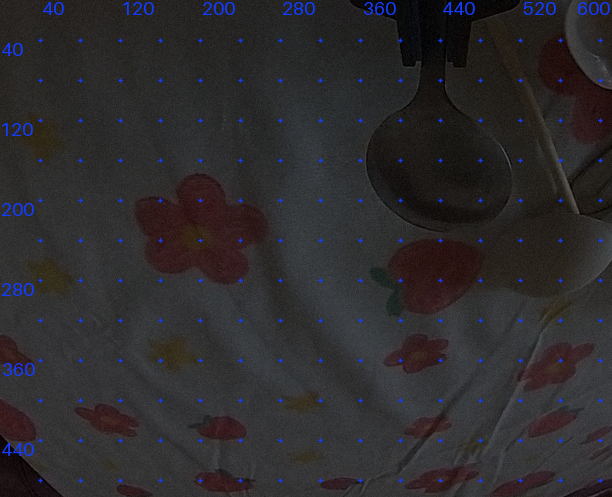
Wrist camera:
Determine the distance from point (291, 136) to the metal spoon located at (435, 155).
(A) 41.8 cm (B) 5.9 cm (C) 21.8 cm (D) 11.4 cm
B
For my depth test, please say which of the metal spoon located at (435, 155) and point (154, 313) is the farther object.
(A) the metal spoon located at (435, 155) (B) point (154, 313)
B
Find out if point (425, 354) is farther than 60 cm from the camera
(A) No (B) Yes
A
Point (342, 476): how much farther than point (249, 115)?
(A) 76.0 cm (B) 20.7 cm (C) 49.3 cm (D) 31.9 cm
B
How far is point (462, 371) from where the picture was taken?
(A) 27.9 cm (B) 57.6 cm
A
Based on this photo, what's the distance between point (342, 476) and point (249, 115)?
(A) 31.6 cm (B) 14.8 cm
A
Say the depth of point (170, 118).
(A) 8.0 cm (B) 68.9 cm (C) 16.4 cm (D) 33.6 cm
C
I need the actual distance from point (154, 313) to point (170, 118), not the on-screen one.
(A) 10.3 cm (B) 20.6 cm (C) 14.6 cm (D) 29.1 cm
A
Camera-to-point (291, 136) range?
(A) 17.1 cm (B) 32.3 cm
A
